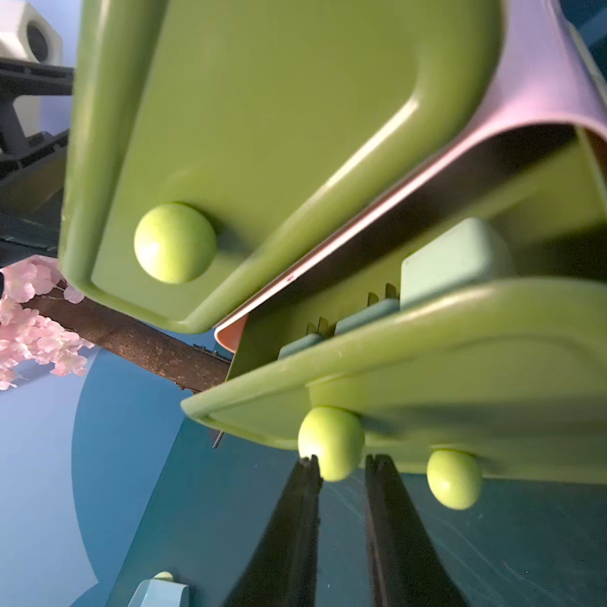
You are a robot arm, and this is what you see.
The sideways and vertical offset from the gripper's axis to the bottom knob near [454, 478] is 4.6 centimetres right and 3.7 centimetres down.
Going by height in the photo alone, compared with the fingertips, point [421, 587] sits lower.
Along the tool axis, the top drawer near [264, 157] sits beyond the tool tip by 2.5 centimetres.
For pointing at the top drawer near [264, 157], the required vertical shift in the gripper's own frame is up.
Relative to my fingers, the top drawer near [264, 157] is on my left.
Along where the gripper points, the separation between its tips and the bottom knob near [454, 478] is 3.1 centimetres.
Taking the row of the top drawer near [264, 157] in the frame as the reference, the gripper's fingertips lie below it.
